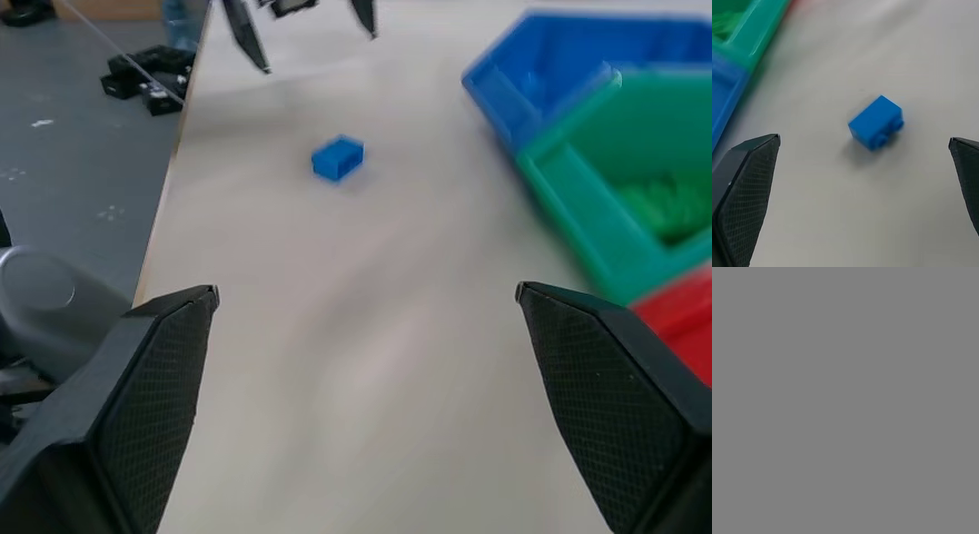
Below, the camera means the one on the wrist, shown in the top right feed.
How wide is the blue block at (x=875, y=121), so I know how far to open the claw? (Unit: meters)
0.035 meters
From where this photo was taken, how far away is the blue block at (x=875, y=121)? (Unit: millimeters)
170 millimeters
